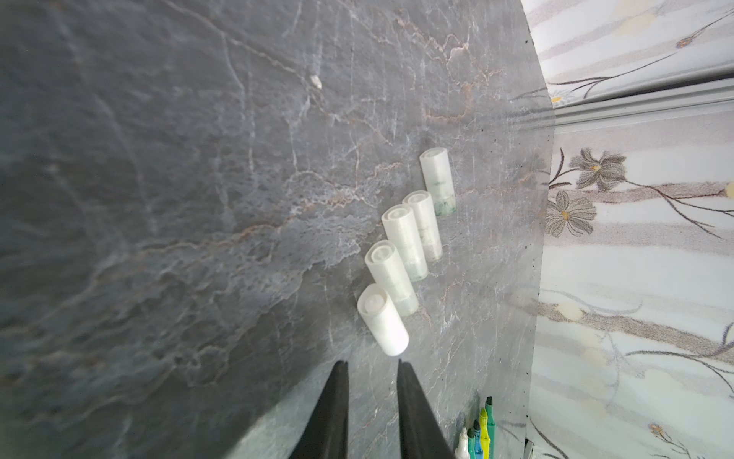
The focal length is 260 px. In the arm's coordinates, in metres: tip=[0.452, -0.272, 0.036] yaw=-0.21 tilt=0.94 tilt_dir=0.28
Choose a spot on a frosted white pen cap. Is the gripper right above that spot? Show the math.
Frosted white pen cap: at (375, 308)
Spot straight below the gripper: (333, 353)
Error right in the picture ~ 0.014 m
Error up in the picture ~ 0.016 m
Picture right, in the arm's axes = (cos(yaw), sin(yaw)) = (cos(-0.21), sin(-0.21)) = (0.978, -0.208)
Picture up, in the arm's axes = (-sin(yaw), cos(yaw)) = (0.208, 0.978)
Move = error right * picture right + error up * picture up = 0.014 * (0.978, -0.208) + 0.016 * (0.208, 0.978) = (0.017, 0.013) m
Target = tip + move = (0.452, -0.272) + (0.017, 0.013) = (0.469, -0.259) m
Length of the move = sqrt(0.017**2 + 0.013**2) = 0.021 m
Lined up (within 0.02 m)? 0.021 >= 0.02, so no
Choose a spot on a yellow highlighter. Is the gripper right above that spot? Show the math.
Yellow highlighter: at (483, 413)
Spot straight below the gripper: (333, 353)
Error right in the picture ~ 0.192 m
Error up in the picture ~ -0.141 m
Picture right, in the arm's axes = (cos(yaw), sin(yaw)) = (cos(-0.21), sin(-0.21)) = (0.978, -0.208)
Picture up, in the arm's axes = (-sin(yaw), cos(yaw)) = (0.208, 0.978)
Move = error right * picture right + error up * picture up = 0.192 * (0.978, -0.208) + (-0.141) * (0.208, 0.978) = (0.158, -0.178) m
Target = tip + move = (0.452, -0.272) + (0.158, -0.178) = (0.610, -0.450) m
Length of the move = sqrt(0.158**2 + (-0.178)**2) = 0.238 m
Lined up (within 0.02 m)? 0.238 >= 0.02, so no
